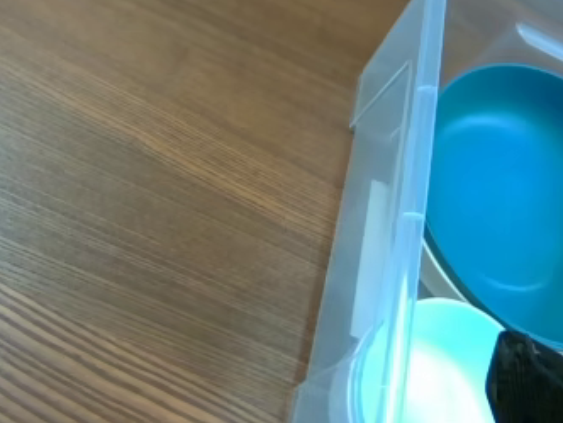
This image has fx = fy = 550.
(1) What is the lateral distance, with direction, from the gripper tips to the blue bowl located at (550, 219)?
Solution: Right 24.9 centimetres
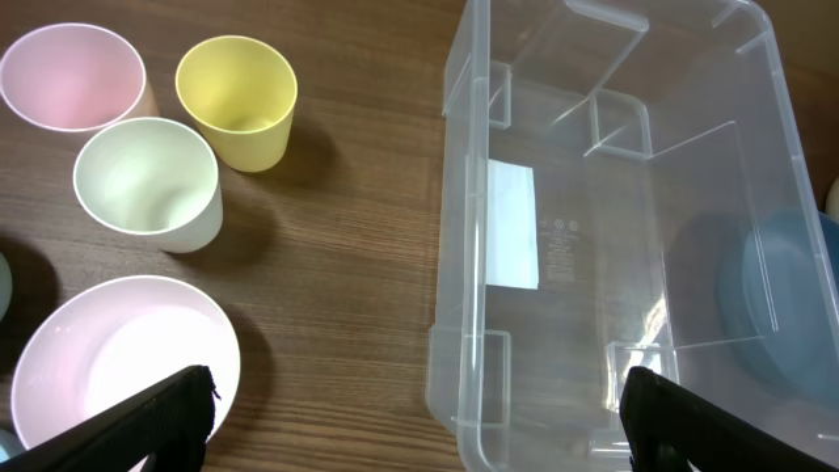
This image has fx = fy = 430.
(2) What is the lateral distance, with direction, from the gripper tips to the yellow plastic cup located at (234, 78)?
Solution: Left 14.1 centimetres
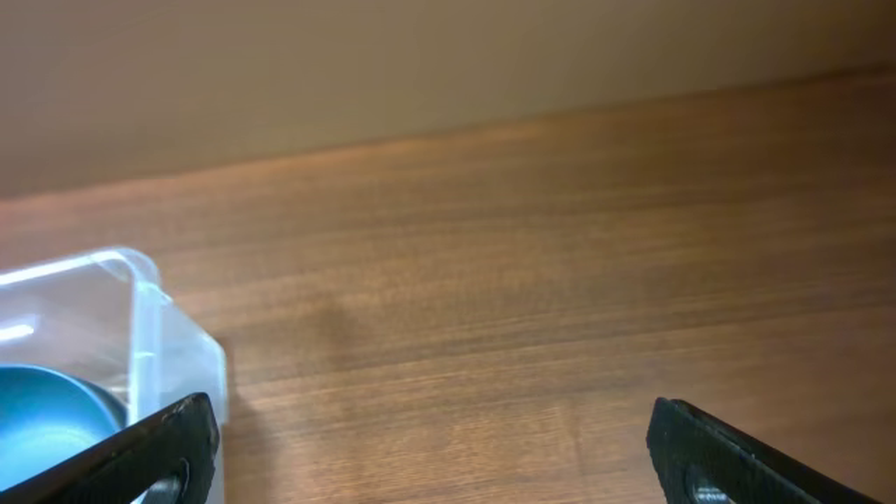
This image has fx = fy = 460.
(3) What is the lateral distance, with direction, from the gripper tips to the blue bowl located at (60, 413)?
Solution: Left 27.5 centimetres
